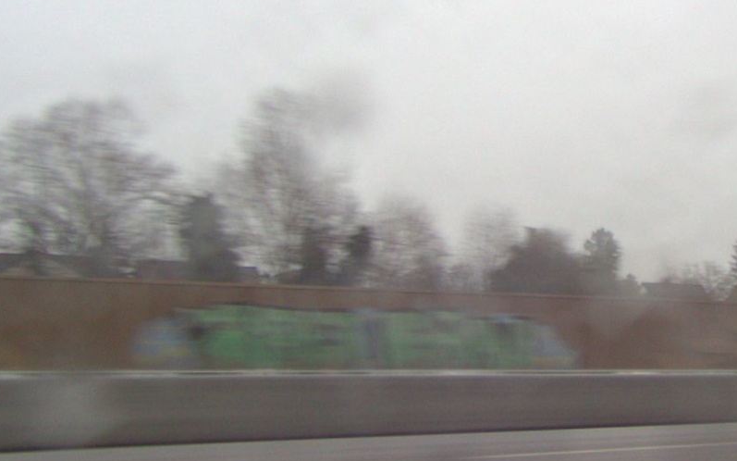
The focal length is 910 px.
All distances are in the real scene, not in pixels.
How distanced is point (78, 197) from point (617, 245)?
38.0 meters

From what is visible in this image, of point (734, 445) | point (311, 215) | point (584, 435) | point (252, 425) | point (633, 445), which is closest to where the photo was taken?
point (252, 425)

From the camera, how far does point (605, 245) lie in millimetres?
68976

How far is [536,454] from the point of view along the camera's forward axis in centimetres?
308

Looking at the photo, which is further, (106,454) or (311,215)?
(311,215)

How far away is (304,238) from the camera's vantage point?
59164mm

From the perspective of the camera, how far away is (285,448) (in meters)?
2.55

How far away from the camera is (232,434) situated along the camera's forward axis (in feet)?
8.28

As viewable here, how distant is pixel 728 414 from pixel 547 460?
0.85m

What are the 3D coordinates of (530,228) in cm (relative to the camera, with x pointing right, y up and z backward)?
(1116, 20, -6219)

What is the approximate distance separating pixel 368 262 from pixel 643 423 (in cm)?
5746

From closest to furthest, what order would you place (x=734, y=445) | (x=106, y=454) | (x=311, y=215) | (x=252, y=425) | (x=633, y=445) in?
(x=106, y=454) → (x=252, y=425) → (x=633, y=445) → (x=734, y=445) → (x=311, y=215)

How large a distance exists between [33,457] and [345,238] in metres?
57.7

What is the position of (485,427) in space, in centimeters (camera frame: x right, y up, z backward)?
(37, -60, -285)

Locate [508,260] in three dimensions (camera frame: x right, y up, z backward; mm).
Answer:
(11148, -2223, -72095)

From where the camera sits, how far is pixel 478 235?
61491 millimetres

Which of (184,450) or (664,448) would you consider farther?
(664,448)

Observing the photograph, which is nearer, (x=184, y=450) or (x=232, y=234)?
(x=184, y=450)

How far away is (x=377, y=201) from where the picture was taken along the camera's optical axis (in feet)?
215

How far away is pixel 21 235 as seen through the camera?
62.2 meters

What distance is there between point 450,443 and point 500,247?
56.7 m

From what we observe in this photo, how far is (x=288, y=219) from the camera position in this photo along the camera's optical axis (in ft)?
204

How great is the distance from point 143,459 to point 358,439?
0.59 meters
